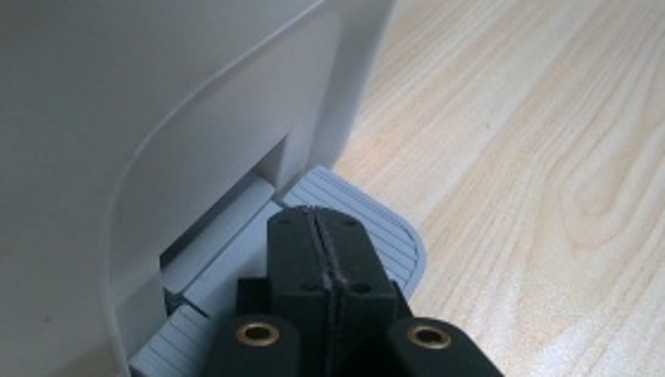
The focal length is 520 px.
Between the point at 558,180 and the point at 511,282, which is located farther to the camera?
the point at 558,180

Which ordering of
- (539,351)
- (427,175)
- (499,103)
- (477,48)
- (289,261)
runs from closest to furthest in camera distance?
(289,261) → (539,351) → (427,175) → (499,103) → (477,48)

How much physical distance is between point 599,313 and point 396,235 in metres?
0.066

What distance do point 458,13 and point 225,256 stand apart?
0.557 ft

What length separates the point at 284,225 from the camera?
0.306 ft

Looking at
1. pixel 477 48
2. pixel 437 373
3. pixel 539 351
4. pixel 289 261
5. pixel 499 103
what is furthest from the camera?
pixel 477 48

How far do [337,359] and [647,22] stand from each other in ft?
0.757

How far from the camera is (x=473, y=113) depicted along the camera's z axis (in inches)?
7.20

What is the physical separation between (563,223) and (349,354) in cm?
10.3

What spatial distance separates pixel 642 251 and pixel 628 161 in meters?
0.037

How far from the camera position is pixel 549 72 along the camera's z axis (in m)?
0.206

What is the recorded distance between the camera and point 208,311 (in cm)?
8.8

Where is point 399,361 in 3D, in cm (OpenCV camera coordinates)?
(0.8, 2.2, 6.6)

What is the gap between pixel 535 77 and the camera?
7.95 inches

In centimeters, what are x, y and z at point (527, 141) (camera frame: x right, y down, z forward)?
(6.2, -1.5, 17.8)

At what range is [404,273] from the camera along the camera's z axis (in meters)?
0.101

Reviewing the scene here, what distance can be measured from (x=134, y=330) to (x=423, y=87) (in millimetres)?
140

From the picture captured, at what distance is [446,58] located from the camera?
20.1 cm

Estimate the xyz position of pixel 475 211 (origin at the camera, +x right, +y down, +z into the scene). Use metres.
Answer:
(0.040, 0.007, 0.154)

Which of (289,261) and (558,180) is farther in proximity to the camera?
(558,180)

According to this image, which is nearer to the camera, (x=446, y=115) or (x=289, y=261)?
(x=289, y=261)

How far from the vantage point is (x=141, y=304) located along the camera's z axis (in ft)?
0.242

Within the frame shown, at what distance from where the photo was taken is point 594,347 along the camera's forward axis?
0.434 feet
